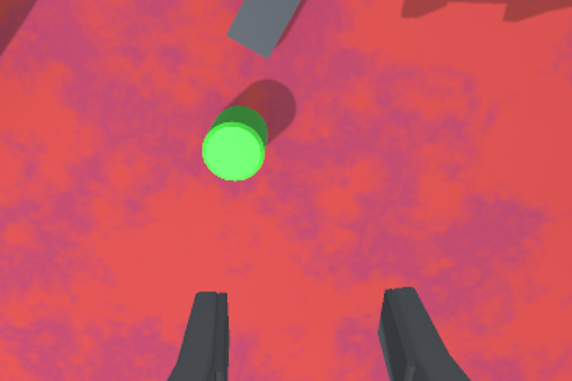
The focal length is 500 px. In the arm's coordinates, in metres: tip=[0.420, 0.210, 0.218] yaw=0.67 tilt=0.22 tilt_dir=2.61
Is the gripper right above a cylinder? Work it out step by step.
Cylinder: at (235, 143)
Going straight down, the gripper lands at: (299, 134)
Error right in the image ≈ -0.025 m
Error up in the image ≈ 0.005 m
Image right, in the arm's axes = (cos(yaw), sin(yaw)) = (cos(0.67), sin(0.67)) = (0.784, 0.621)
Image up, in the arm's axes = (-sin(yaw), cos(yaw)) = (-0.621, 0.784)
Move = error right × image right + error up × image up = -0.025 × (0.784, 0.621) + 0.005 × (-0.621, 0.784) = (-0.023, -0.012) m
New position = tip + move = (0.420, 0.210) + (-0.023, -0.012) = (0.397, 0.198) m
Distance to move = √((-0.023)² + (-0.012)²) = 0.026 m
Lined up (within 0.02 m)? 0.026 ≥ 0.02, so no
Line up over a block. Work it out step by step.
Block: at (270, 3)
Going straight down, the gripper lands at: (299, 134)
Error right in the image ≈ -0.012 m
Error up in the image ≈ 0.056 m
Image right, in the arm's axes = (cos(yaw), sin(yaw)) = (cos(0.67), sin(0.67)) = (0.784, 0.621)
Image up, in the arm's axes = (-sin(yaw), cos(yaw)) = (-0.621, 0.784)
Move = error right × image right + error up × image up = -0.012 × (0.784, 0.621) + 0.056 × (-0.621, 0.784) = (-0.044, 0.036) m
New position = tip + move = (0.420, 0.210) + (-0.044, 0.036) = (0.376, 0.246) m
Distance to move = √((-0.044)² + 0.036²) = 0.057 m
Lined up before moving (within 0.02 m)? 0.057 ≥ 0.02, so no
